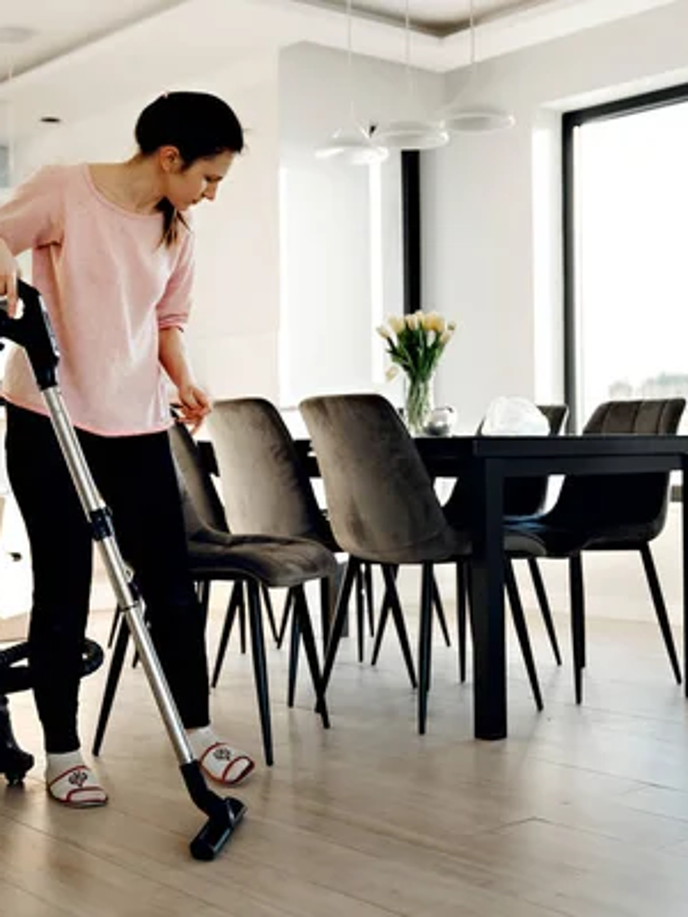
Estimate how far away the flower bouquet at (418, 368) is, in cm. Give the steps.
Opposite edges: (443, 316), (409, 430)
Actual span ≈ 35.5 cm
Apparent span = sqrt((443 - 409)^2 + (430 - 316)^2) = 119 px
Focal length ≈ 1360 px
Distance = focal length * actual span / apparent span = 1360 * 35.5 / 119 = 405.7 cm
